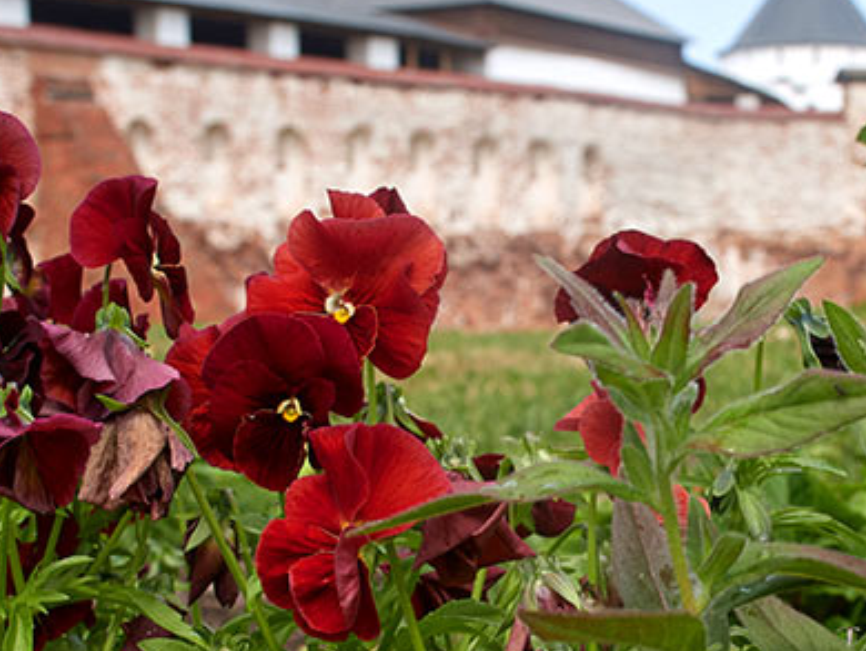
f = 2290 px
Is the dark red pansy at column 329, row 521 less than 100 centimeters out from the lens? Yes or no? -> Yes
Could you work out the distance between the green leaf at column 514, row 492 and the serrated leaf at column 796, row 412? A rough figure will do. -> Roughly 7 centimeters
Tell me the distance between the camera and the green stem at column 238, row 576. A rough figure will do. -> Roughly 68 centimeters
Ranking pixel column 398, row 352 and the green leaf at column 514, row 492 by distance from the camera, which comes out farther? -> Pixel column 398, row 352
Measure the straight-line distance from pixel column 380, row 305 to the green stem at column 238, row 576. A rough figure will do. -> Roughly 9 centimeters
